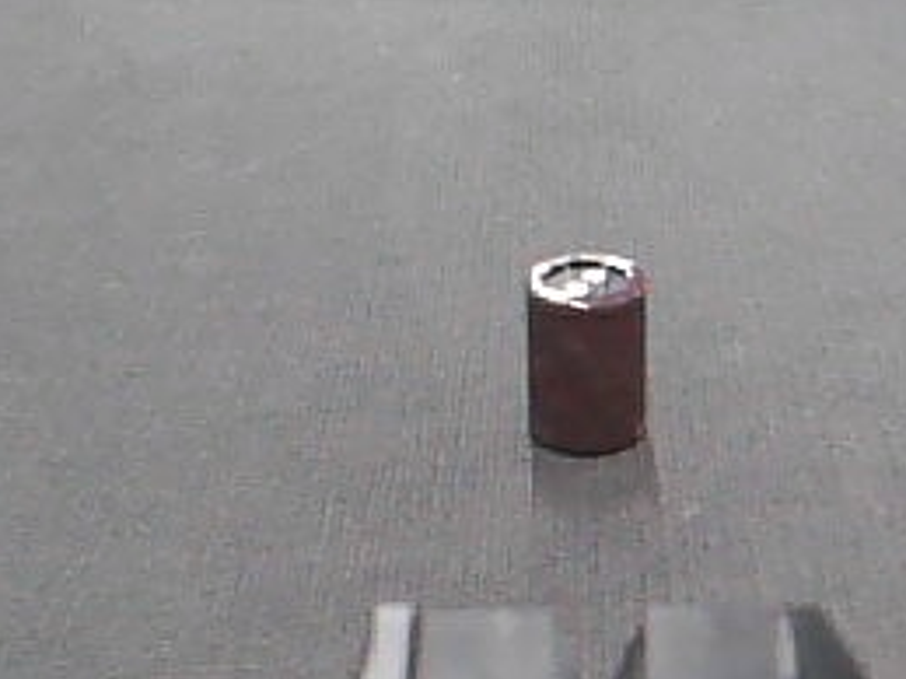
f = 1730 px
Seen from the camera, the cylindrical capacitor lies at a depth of 16.6 inches.
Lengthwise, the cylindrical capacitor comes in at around 2.0 inches.
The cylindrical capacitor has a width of 1.1 inches.
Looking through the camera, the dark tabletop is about 18.3 inches away.
